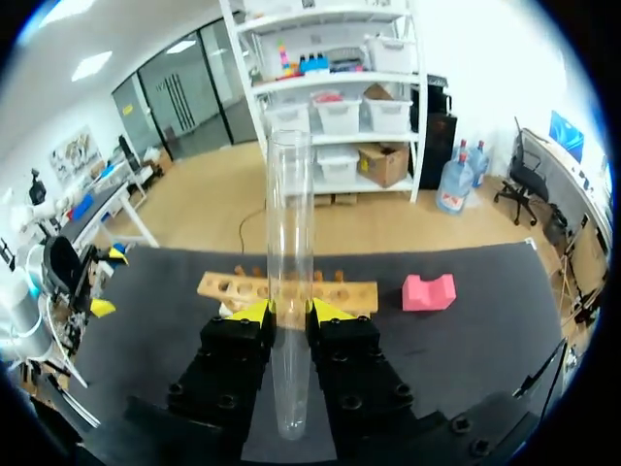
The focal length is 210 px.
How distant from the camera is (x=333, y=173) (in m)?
1.46

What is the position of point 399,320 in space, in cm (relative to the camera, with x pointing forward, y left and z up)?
(25.7, -15.3, -14.2)

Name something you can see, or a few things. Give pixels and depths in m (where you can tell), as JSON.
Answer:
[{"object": "rack", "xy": [347, 299], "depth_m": 0.217}, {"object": "clear glass test tube", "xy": [289, 252]}]

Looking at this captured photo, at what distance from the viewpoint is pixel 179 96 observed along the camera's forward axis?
262.3 cm

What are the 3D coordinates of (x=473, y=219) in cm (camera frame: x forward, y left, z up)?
(121.9, -145.0, 5.2)

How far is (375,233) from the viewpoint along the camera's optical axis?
1366 millimetres

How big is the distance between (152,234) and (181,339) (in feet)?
7.13

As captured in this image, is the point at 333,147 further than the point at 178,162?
No

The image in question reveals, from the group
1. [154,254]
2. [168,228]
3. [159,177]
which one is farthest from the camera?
[159,177]

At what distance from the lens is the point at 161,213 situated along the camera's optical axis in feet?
7.17

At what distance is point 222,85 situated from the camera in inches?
98.99

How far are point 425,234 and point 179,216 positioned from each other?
7.702 ft

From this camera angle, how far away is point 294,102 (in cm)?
128.6

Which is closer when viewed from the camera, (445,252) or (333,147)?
(445,252)

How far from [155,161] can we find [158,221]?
5.688ft

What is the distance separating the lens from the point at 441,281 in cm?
25.0

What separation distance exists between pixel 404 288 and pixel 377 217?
1.27 metres

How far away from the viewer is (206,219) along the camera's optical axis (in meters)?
1.88
